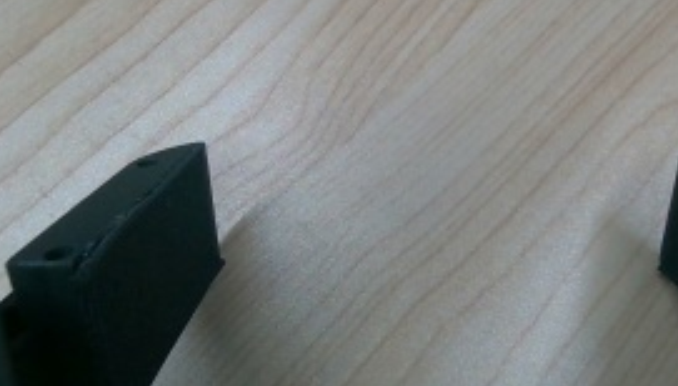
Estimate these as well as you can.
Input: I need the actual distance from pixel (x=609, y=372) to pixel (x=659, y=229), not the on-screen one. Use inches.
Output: roughly 1.2 inches
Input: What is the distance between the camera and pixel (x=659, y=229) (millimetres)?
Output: It's about 100 millimetres away.
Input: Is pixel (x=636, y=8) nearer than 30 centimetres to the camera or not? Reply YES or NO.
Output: YES
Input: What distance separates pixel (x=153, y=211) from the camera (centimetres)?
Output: 7.5 centimetres, roughly.
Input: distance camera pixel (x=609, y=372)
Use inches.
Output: 3.6 inches from the camera.
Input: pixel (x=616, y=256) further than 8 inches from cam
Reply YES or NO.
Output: NO
